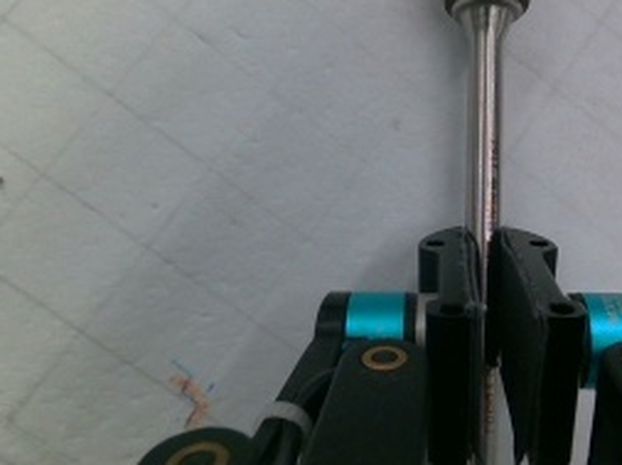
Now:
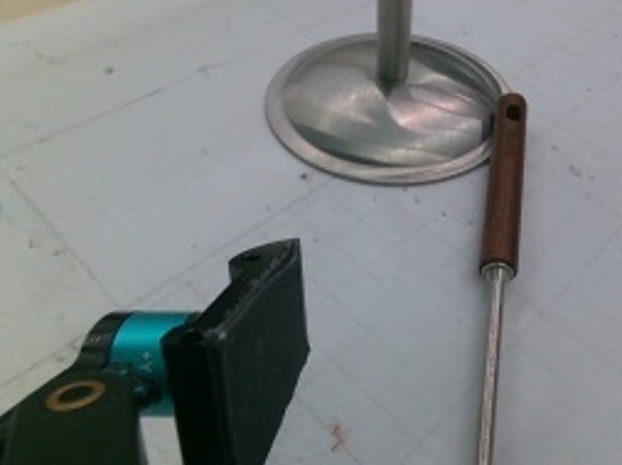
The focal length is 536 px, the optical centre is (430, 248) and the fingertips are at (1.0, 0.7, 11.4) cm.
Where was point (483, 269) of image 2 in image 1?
[454, 5]
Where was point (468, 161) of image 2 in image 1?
out of view
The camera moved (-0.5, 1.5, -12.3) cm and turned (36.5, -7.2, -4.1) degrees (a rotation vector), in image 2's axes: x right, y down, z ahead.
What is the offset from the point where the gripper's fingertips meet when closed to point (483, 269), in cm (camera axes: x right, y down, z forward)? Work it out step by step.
In image 1: (454, 5)
Lens distortion: small
Without the rotation = (454, 5) rotated by (-36.5, 7.2, 4.1) degrees = (525, 367)
Disparity in y = 367 − 269 = 98 px
Pixels from centre = 367 − 248 = 119 px
Depth = (focal length × move down − pixels from centre × move ahead) ÷ disparity = (536 × 1.5 − 119 × (-12.3)) ÷ 98 = (804 − (-1463.7)) ÷ 98 = 2267.7 ÷ 98 = 23.1 cm
Right of the camera = (x − centre x) × depth ÷ focal length = (483 − 430) × 23.1 ÷ 536 = 2.3 cm
Down from the camera = (y − centre y) × depth ÷ focal length = (269 − 248) × 23.1 ÷ 536 = 0.9 cm
Offset = (right, down, depth) − fingertips = (2.3, 0.9, 23.1) − (1.0, 0.7, 11.4) = (1.3, 0.2, 11.7) cm
Would the fingertips close on that exact spot? no
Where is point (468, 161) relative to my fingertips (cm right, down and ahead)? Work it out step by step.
In image 1: out of view, so can't triangulate
Depth ≈ 29.2 cm
Right of the camera = (x − centre x) × depth ÷ focal length = (468 − 430) × 29.2 ÷ 536 = 2.1 cm
Down from the camera = (y − centre y) × depth ÷ focal length = (161 − 248) × 29.2 ÷ 536 = -4.7 cm
Offset = (right, down, depth) − fingertips = (2.1, -4.7, 29.2) − (1.0, 0.7, 11.4) = (1.1, -5.4, 17.8) cm
Would the fingertips close on that exact spot? no
